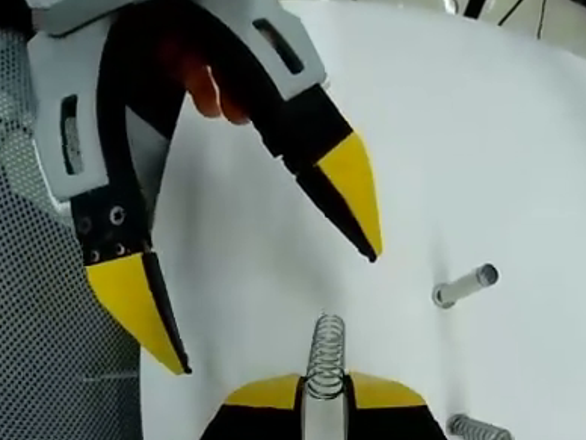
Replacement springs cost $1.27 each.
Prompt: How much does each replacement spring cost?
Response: $1.27 each

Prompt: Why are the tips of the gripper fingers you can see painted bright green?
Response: The fingertips aren't green; they are yellow and black.

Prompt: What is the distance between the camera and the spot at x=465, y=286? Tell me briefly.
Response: Its depth is about 15.0 centimetres.

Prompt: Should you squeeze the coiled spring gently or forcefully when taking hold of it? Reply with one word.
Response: Gently

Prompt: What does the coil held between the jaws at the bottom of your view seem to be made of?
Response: Thin metal wire

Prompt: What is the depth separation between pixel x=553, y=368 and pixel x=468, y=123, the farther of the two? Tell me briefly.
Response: Looks like 9.2 centimetres.

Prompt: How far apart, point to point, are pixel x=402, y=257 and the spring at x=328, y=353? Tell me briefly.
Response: ~9.1 centimetres

